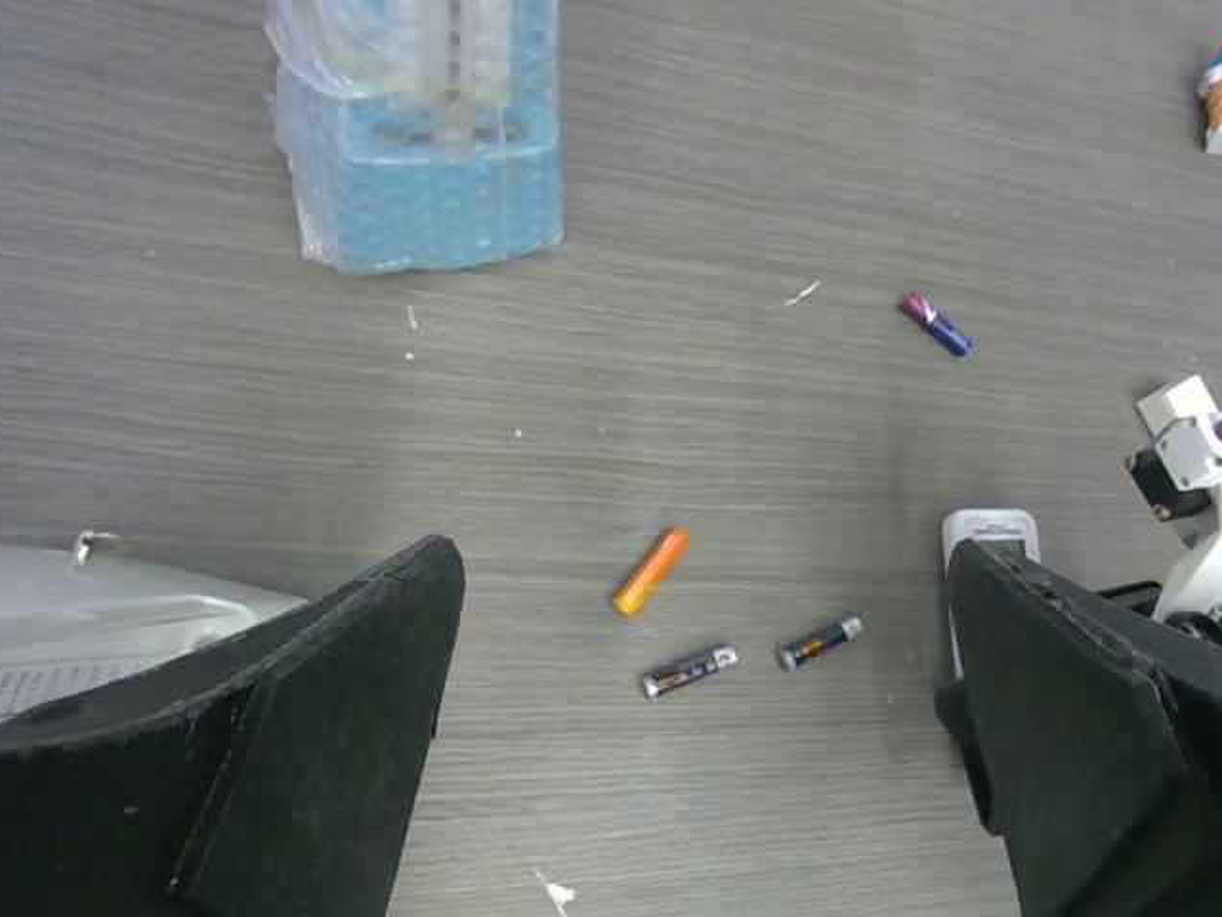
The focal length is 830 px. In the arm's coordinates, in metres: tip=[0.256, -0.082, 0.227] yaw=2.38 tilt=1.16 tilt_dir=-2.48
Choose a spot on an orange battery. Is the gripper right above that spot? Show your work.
Orange battery: pixel (631, 597)
Where the gripper would land: (558, 633)
Offset right in the image ~ 0.027 m
Offset up in the image ~ 0.015 m
Image right, in the arm's axes = (cos(yaw), sin(yaw)) = (cos(2.38), sin(2.38)) = (-0.724, 0.690)
Image up, in the arm's axes = (-sin(yaw), cos(yaw)) = (-0.690, -0.724)
Move = offset right * image right + offset up * image up = 0.027 * (-0.724, 0.690) + 0.015 * (-0.690, -0.724) = (-0.030, 0.008) m
Target = tip + move = (0.256, -0.082) + (-0.030, 0.008) = (0.226, -0.074) m
Length of the move = sqrt((-0.030)**2 + 0.008**2) = 0.031 m
Lined up (within 0.02 m)? 0.031 >= 0.02, so no
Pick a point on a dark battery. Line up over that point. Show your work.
Dark battery: pixel (827, 639)
Where the gripper would land: (558, 633)
Offset right in the image ~ 0.119 m
Offset up in the image ~ -0.001 m
Image right, in the arm's axes = (cos(yaw), sin(yaw)) = (cos(2.38), sin(2.38)) = (-0.724, 0.690)
Image up, in the arm's axes = (-sin(yaw), cos(yaw)) = (-0.690, -0.724)
Move = offset right * image right + offset up * image up = 0.119 * (-0.724, 0.690) + (-0.001) * (-0.690, -0.724) = (-0.085, 0.083) m
Target = tip + move = (0.256, -0.082) + (-0.085, 0.083) = (0.171, 0.001) m
Length of the move = sqrt((-0.085)**2 + 0.083**2) = 0.119 m
Lined up already (within 0.02 m)? 0.119 >= 0.02, so no
